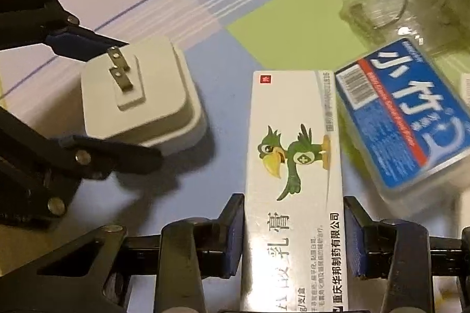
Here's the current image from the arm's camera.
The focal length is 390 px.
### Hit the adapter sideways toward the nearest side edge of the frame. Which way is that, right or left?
left

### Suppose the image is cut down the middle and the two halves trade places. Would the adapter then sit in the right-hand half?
yes

